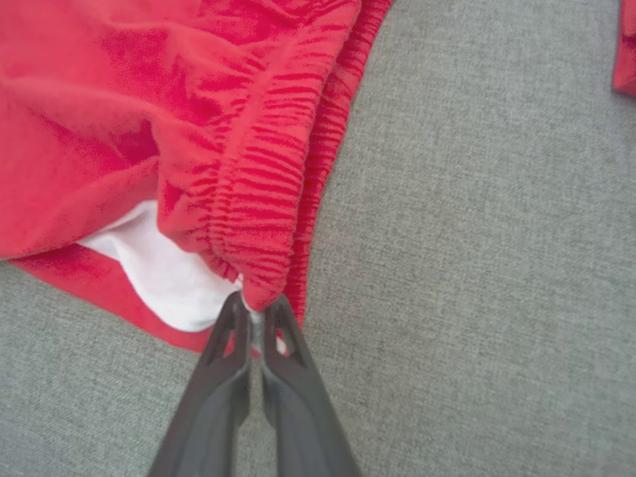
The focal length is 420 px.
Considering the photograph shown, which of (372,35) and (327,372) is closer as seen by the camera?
(327,372)

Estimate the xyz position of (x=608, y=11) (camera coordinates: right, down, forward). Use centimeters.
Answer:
(10.6, -8.3, 16.4)

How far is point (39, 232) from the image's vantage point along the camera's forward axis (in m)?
0.128

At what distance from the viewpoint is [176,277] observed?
0.122 meters

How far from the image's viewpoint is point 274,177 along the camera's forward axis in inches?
3.97

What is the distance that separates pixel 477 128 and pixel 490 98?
0.044 feet

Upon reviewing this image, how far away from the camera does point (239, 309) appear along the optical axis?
3.76 inches

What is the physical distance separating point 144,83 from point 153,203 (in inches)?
1.69

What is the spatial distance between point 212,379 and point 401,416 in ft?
0.214

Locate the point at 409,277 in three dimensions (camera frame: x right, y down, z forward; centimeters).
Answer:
(2.6, 1.2, 12.6)

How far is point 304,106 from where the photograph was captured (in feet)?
0.368

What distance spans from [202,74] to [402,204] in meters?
0.071

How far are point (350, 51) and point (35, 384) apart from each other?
0.157m

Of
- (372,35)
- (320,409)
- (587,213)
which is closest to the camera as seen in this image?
(320,409)

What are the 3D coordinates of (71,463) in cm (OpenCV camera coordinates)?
(-8.0, 7.3, 12.2)

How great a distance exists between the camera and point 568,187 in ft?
0.440

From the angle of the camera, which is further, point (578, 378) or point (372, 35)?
point (372, 35)

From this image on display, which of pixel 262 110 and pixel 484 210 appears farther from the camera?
pixel 484 210

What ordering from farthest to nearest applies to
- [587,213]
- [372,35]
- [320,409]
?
[372,35] → [587,213] → [320,409]

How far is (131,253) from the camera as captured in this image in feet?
0.410

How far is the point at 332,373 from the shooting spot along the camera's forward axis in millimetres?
119

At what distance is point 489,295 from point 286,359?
0.070m

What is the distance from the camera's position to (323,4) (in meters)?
0.136
